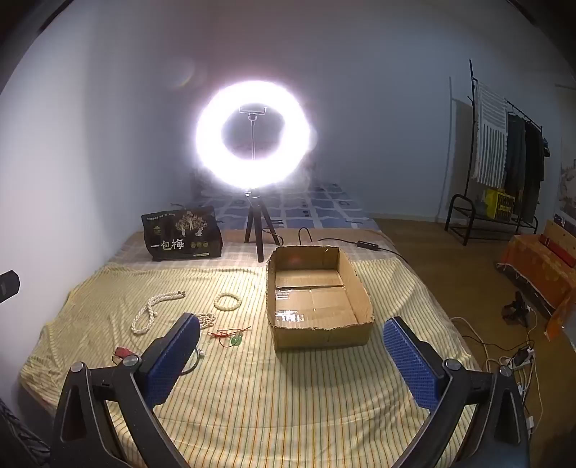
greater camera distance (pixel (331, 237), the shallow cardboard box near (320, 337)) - pixel (331, 237)
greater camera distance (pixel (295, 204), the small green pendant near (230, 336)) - pixel (295, 204)
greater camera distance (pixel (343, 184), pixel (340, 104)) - pixel (343, 184)
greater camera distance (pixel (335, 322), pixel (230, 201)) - pixel (230, 201)
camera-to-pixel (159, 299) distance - 437 mm
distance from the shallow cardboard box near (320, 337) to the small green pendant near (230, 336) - 162 mm
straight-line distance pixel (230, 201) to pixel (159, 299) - 863 mm
